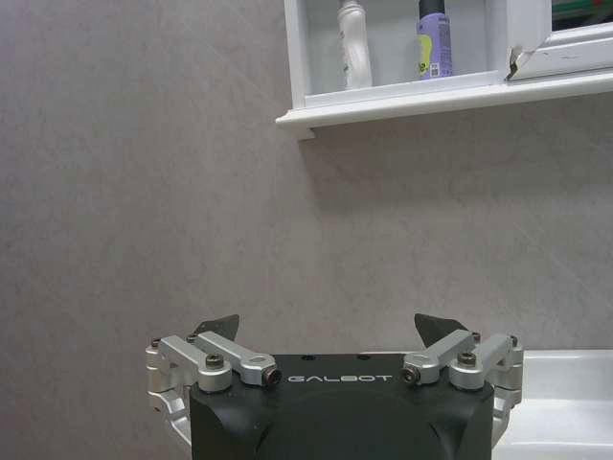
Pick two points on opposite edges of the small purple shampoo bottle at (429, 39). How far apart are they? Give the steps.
Actual size: about 4.2 cm
Edge pixels: (419, 40), (450, 38)
Size in the image = sqrt((450 - 419)^2 + (40 - 38)^2) = 31 px
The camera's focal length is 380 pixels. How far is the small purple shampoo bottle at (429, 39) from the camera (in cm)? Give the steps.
Depth = focal length * actual size / size in the image = 380 * 4.2 / 31 = 51.5 cm
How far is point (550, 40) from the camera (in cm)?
44.1
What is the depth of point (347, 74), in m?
0.530
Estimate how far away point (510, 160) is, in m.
0.567
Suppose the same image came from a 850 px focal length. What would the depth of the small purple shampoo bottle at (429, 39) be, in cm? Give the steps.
Depth = focal length * actual size / size in the image = 850 * 4.2 / 31 = 115.2 cm
